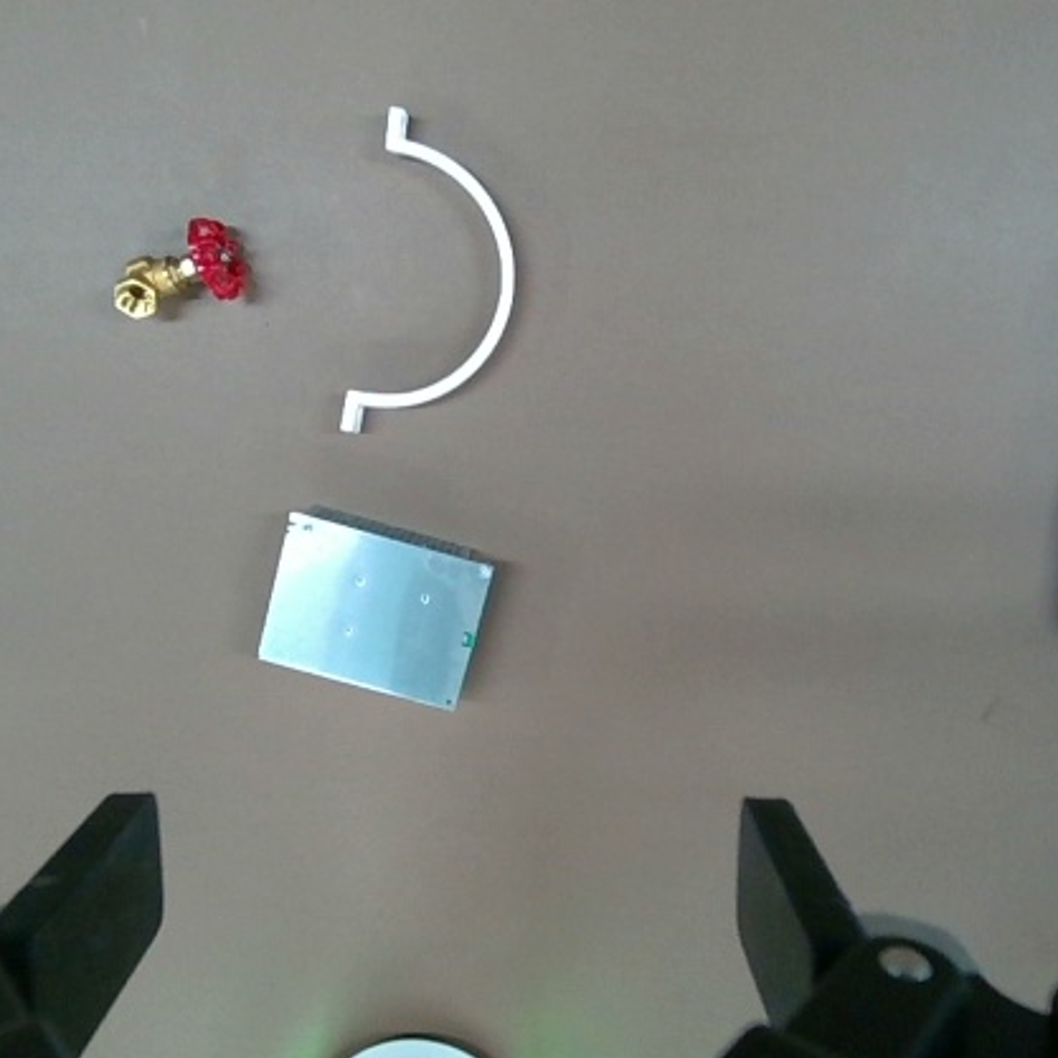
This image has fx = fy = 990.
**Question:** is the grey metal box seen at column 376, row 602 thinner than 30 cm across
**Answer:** yes

